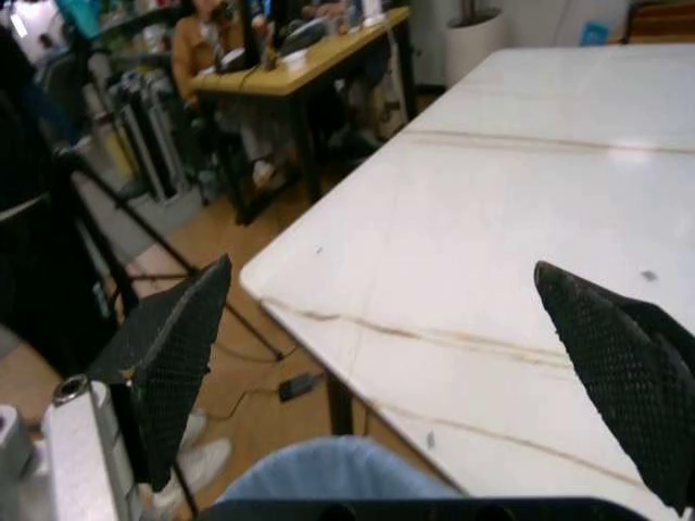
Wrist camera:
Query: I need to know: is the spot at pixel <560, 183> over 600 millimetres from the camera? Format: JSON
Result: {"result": false}
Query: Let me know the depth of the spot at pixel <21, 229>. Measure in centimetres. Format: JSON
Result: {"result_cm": 67.6}
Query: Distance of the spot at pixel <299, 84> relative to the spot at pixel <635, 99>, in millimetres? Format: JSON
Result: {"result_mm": 993}
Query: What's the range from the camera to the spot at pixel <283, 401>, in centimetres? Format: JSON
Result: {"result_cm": 127.4}
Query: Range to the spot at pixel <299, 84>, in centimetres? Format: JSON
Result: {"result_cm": 126.5}
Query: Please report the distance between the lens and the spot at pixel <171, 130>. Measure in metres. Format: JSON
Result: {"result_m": 2.501}
